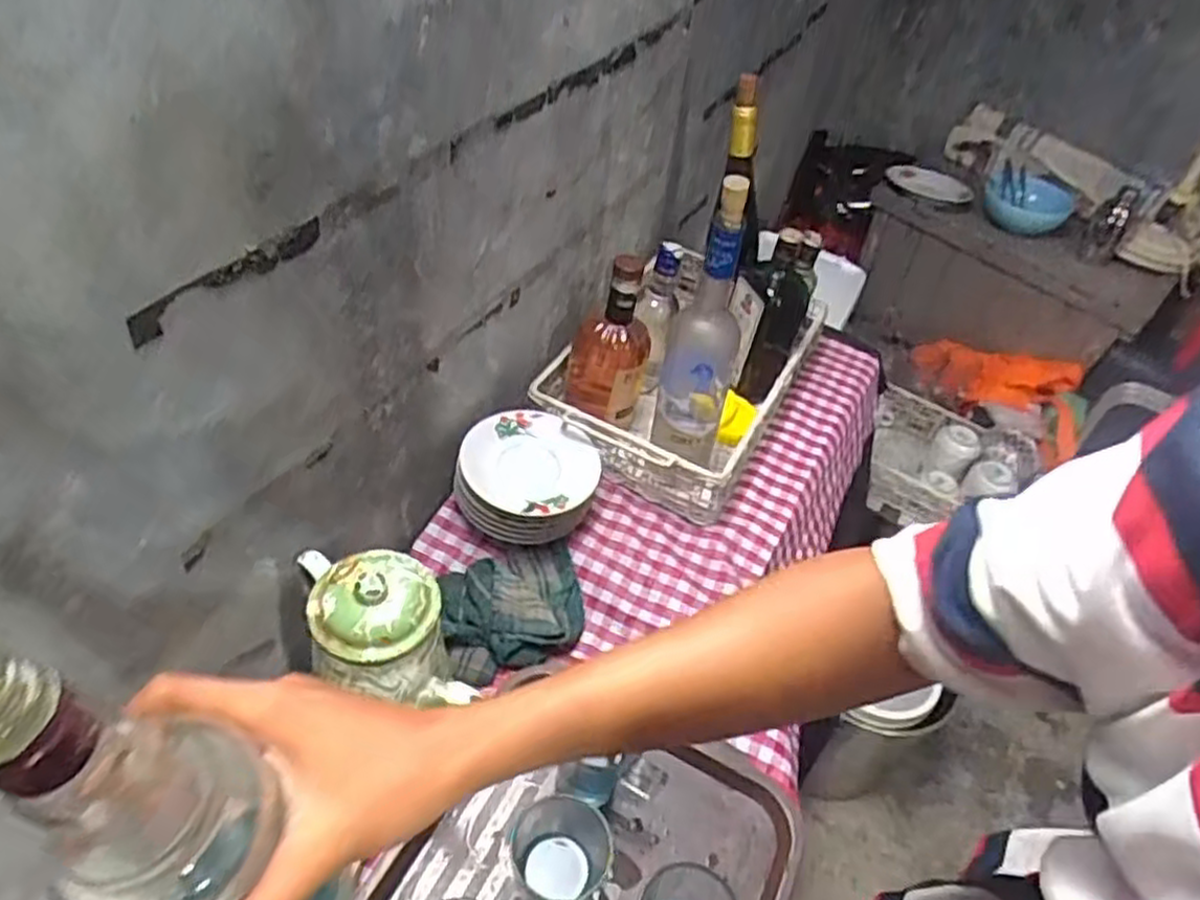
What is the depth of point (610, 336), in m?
0.877
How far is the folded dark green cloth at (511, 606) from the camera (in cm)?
80.2
